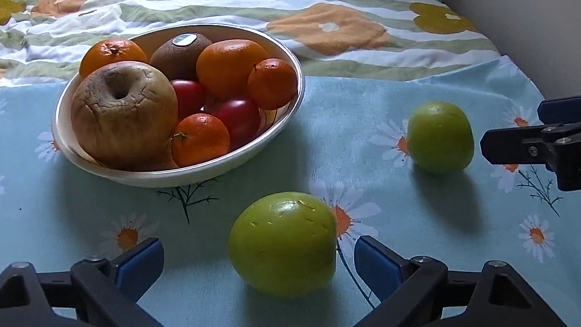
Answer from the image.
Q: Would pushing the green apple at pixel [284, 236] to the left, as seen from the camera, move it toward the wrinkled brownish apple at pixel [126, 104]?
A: Yes
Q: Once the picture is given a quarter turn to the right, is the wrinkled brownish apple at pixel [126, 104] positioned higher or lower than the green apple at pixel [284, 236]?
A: Higher
